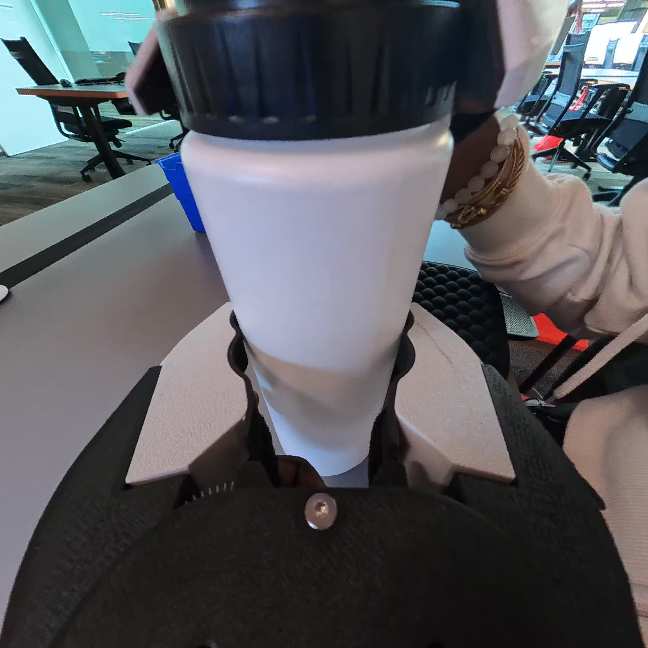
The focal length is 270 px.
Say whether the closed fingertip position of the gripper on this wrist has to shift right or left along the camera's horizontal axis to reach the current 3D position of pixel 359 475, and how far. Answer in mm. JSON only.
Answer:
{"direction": "right", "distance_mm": 24}

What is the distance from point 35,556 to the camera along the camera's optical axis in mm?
47

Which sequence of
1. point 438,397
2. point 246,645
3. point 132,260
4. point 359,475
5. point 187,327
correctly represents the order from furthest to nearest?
point 132,260 > point 187,327 > point 359,475 > point 438,397 > point 246,645

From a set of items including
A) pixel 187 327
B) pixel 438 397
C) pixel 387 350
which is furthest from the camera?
pixel 187 327

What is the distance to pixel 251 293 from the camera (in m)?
0.08

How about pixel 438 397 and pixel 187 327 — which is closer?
pixel 438 397

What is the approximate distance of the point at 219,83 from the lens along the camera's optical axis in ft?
0.15

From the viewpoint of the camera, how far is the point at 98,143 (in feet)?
6.36

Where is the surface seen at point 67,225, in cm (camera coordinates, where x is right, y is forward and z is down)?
(-43.0, 45.6, -16.4)

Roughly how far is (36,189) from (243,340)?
3.83m

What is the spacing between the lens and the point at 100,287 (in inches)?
13.08

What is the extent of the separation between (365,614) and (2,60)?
587.1 centimetres

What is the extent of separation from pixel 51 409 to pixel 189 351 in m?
0.22

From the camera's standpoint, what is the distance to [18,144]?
11.362 feet

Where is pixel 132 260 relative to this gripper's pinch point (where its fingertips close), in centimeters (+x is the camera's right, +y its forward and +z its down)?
(-26.6, 23.5, -7.9)

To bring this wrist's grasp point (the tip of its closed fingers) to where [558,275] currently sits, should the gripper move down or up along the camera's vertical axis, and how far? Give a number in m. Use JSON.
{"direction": "up", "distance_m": 0.028}

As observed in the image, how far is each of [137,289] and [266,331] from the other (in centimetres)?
32.3

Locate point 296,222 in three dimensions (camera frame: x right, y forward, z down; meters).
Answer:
(-0.006, 0.058, -0.021)

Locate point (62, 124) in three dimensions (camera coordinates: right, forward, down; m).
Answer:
(-2.494, 2.591, -1.902)

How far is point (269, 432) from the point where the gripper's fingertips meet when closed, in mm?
111

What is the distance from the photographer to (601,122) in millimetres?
2419

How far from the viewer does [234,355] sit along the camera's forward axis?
0.307 feet

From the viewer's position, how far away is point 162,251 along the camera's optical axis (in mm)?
394

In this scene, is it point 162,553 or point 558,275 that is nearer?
point 162,553

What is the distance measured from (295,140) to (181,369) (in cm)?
7.2

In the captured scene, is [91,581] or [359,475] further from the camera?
[359,475]

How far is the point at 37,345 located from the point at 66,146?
5.23 meters
